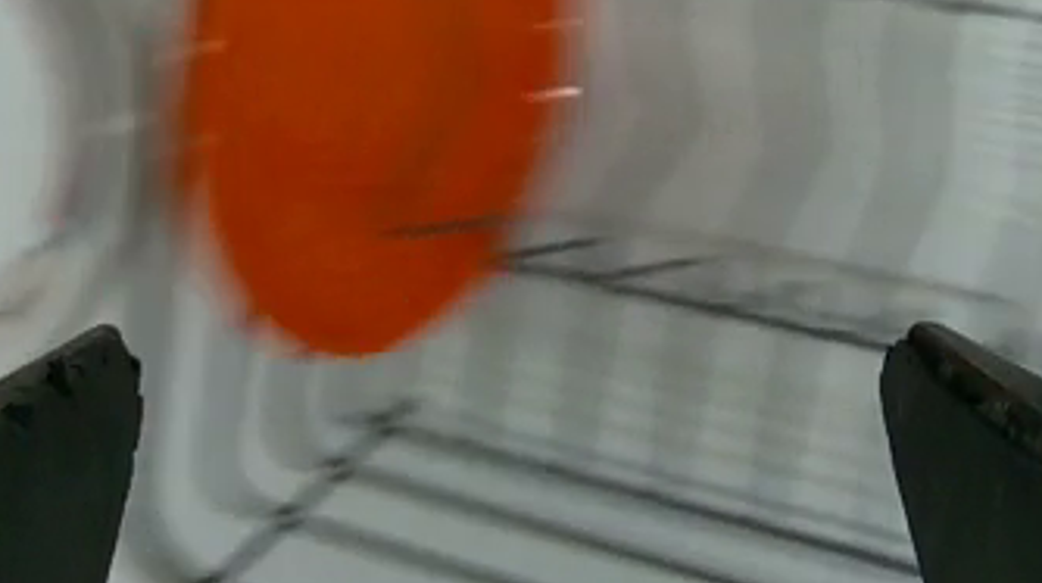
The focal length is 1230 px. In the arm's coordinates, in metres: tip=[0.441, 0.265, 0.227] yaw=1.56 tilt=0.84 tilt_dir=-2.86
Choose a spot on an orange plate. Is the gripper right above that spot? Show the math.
Orange plate: pixel (388, 14)
Spot straight below the gripper: (752, 201)
Gap right in the image ~ -0.078 m
Gap up in the image ~ 0.053 m
Image right, in the arm's axes = (cos(yaw), sin(yaw)) = (cos(1.56), sin(1.56)) = (0.011, 1.000)
Image up, in the arm's axes = (-sin(yaw), cos(yaw)) = (-1.000, 0.011)
Move = gap right * image right + gap up * image up = -0.078 * (0.011, 1.000) + 0.053 * (-1.000, 0.011) = (-0.054, -0.077) m
Target = tip + move = (0.441, 0.265) + (-0.054, -0.077) = (0.387, 0.188) m
Distance to move = sqrt((-0.054)**2 + (-0.077)**2) = 0.094 m
Lined up (within 0.02 m)? 0.094 >= 0.02, so no
